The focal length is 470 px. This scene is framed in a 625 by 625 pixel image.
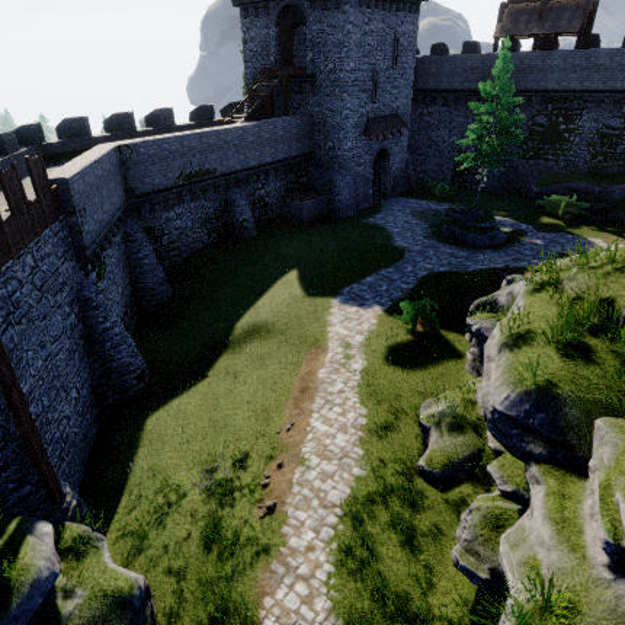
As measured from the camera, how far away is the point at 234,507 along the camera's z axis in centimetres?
1236

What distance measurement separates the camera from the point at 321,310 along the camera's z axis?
22.0 meters

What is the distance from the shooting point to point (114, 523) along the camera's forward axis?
13.0 meters

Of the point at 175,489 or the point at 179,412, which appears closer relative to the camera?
the point at 175,489

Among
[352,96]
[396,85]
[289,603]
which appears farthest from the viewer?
[396,85]

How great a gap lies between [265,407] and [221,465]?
121 inches

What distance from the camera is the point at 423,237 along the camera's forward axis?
30530mm

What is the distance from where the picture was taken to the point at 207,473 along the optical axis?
14.1 meters

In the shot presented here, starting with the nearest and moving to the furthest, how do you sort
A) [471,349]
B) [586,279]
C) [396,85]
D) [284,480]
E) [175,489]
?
[586,279], [284,480], [175,489], [471,349], [396,85]

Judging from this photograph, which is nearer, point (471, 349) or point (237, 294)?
point (471, 349)

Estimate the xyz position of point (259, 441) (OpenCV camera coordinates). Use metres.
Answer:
(-1.78, 4.28, 15.02)

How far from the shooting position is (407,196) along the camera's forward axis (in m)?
40.9

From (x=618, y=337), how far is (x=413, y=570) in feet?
21.5

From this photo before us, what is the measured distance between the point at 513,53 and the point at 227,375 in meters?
35.3

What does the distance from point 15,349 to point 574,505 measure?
13429 millimetres

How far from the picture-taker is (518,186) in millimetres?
42306

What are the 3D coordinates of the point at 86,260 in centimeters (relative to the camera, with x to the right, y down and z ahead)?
(-893, -198, 1807)

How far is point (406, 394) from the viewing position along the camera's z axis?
51.6 ft

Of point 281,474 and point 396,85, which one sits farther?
point 396,85

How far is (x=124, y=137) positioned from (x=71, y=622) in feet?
85.8

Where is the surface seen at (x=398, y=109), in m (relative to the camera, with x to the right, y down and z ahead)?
(6.85, -16.20, 39.21)

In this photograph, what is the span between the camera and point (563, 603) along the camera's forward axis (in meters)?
6.09

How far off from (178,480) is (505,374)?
31.2 ft
